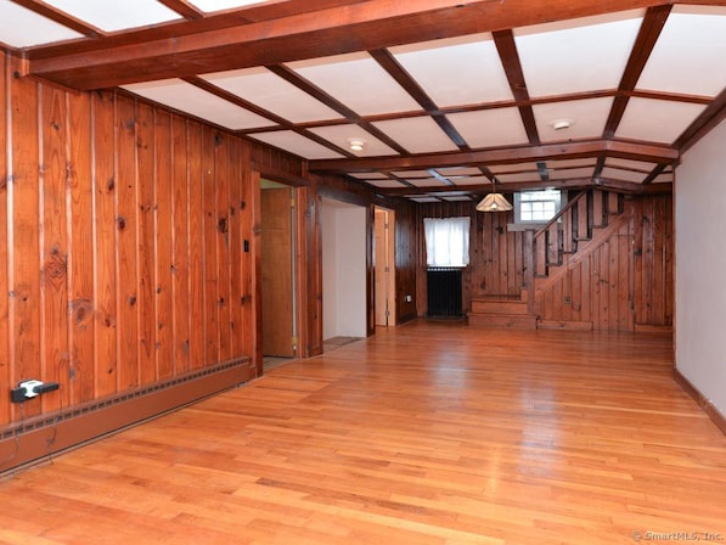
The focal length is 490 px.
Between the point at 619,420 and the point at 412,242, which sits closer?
the point at 619,420

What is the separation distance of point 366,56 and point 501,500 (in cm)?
240

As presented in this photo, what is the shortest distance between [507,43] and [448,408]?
2.60m

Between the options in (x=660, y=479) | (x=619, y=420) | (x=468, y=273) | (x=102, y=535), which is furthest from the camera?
(x=468, y=273)

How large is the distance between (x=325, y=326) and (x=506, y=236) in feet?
13.3

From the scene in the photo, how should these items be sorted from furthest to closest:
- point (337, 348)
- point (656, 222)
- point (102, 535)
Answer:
point (656, 222) > point (337, 348) > point (102, 535)

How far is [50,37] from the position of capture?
251cm

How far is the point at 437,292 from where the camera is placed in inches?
388

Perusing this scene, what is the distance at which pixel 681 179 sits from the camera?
15.0 ft

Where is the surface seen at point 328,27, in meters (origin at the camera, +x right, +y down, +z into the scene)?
(-0.14, -1.04, 2.10)

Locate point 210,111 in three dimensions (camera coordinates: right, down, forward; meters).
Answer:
(-1.15, -1.22, 3.77)

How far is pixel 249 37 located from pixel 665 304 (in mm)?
7798

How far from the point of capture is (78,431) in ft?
10.1

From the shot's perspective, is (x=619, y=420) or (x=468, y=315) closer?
(x=619, y=420)

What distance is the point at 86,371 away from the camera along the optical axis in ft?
10.4

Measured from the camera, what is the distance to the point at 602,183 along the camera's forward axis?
6926mm

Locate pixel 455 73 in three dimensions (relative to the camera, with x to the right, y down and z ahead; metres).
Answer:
(0.56, -1.20, 2.96)

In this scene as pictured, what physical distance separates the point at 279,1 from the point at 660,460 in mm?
3111

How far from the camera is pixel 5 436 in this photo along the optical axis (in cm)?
270

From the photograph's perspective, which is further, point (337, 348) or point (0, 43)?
point (337, 348)

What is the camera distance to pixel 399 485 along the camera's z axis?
8.31 feet

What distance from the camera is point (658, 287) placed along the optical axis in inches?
308

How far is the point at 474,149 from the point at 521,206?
14.4ft
